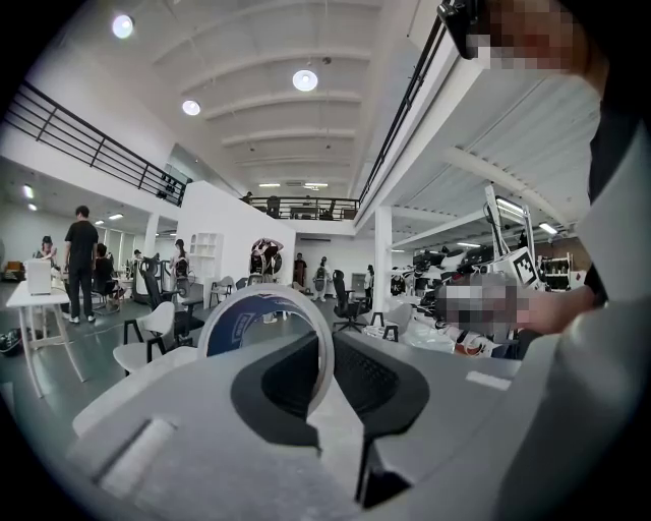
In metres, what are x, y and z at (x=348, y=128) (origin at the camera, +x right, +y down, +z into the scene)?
(0.919, -4.954, 4.873)

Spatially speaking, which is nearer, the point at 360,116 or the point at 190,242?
the point at 190,242

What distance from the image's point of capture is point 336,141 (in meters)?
5.460

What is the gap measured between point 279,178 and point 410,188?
7.627 metres

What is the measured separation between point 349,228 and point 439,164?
3654 millimetres

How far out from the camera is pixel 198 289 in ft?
11.025

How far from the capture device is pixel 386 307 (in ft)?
8.384

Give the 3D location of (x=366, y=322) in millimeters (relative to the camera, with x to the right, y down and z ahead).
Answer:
(918, 1424, 3136)

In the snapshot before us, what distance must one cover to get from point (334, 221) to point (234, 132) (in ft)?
18.593

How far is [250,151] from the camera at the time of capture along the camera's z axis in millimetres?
5832

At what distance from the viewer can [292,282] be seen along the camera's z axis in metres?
3.685

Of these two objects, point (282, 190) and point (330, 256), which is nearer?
point (330, 256)

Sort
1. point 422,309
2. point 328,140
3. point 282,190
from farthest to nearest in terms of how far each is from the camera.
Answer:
point 282,190, point 328,140, point 422,309

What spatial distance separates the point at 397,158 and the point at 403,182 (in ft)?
1.193

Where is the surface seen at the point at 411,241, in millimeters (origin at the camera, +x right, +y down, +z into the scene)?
(1112, -196, 1808)

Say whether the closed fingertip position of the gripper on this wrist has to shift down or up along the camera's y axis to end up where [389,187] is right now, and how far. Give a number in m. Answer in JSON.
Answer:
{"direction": "up", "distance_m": 1.151}

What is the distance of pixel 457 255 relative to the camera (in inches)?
45.09

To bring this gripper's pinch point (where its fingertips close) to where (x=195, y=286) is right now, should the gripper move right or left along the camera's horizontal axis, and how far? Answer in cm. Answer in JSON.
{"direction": "left", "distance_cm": 344.7}

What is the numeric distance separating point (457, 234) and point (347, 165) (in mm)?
7080

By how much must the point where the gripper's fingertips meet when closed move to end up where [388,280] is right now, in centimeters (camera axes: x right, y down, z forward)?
(114.0, 37.1, 253.3)

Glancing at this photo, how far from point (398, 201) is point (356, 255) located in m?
2.837

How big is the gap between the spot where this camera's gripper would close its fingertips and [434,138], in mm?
1806

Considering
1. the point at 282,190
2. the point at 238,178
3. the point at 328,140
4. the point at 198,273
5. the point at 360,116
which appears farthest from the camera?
the point at 282,190

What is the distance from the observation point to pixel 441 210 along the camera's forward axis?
3103 millimetres

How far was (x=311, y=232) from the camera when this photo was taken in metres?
5.132

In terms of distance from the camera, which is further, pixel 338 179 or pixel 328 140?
pixel 338 179

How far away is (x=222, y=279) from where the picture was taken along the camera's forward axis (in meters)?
3.622
